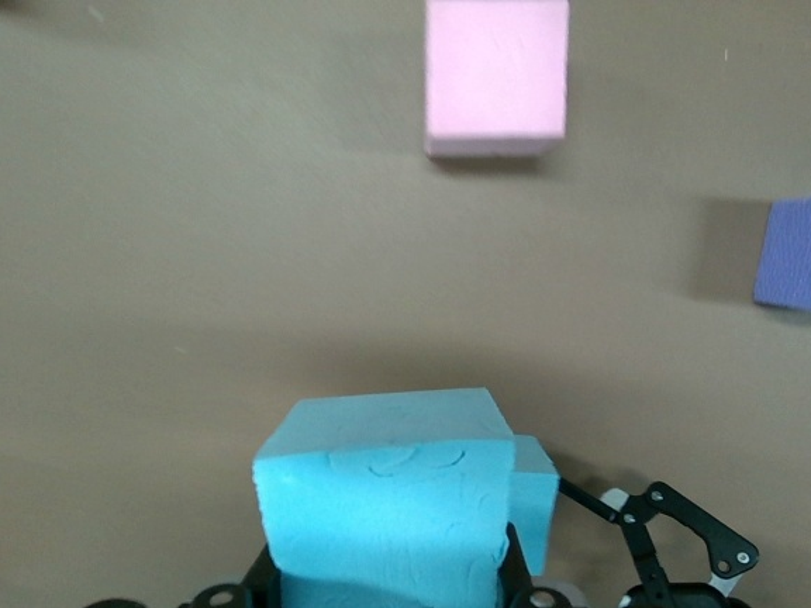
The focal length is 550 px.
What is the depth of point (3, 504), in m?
0.327
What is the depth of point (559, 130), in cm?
24.8
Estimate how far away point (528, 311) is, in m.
0.322
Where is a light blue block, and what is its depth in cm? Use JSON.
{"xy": [385, 486], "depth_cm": 12.3}
